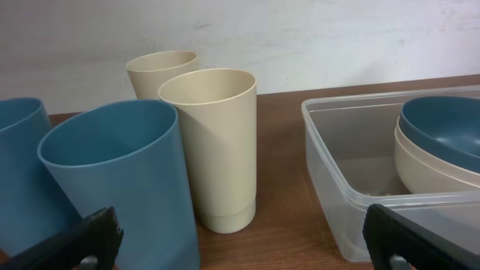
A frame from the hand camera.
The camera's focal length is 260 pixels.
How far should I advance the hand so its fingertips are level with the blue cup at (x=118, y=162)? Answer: Close to 2.0 inches.
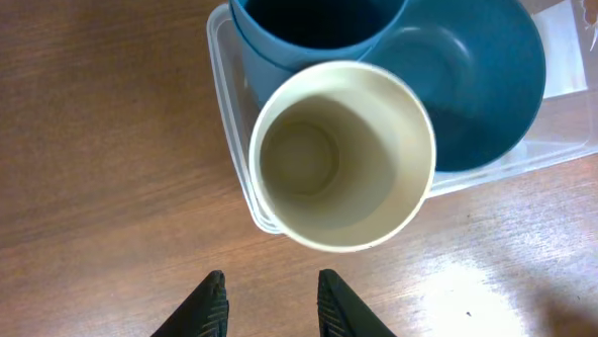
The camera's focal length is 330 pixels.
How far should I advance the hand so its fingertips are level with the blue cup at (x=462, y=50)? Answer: Close to 10.7 inches.
